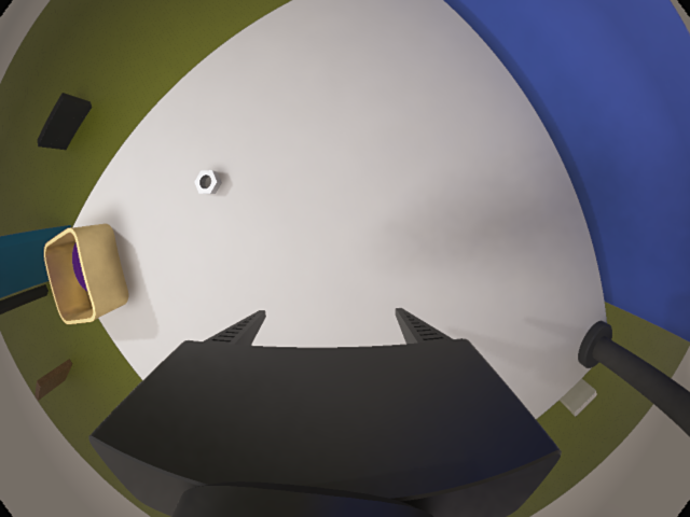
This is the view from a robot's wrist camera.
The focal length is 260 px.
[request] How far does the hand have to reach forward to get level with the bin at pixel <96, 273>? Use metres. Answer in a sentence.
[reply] The along-axis distance from the fingertips to the bin at pixel <96, 273> works out to 0.067 m.
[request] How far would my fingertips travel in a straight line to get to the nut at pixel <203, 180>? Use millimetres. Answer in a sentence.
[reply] The gap between the jaw tips and the nut at pixel <203, 180> is about 215 mm.
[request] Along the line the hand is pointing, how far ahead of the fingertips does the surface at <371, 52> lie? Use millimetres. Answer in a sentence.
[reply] The approach-axis offset between the TCP and the surface at <371, 52> is 118 mm.
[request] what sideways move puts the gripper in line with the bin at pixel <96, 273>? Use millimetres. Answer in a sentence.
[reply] The lateral offset of the bin at pixel <96, 273> from the gripper fingertips is 315 mm left.
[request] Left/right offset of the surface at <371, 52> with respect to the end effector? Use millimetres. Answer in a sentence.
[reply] The left/right gap between the gripper fingers and the surface at <371, 52> measures 42 mm right.
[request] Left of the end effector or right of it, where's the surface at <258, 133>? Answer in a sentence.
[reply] Horizontally, the surface at <258, 133> is offset from the gripper to the left.
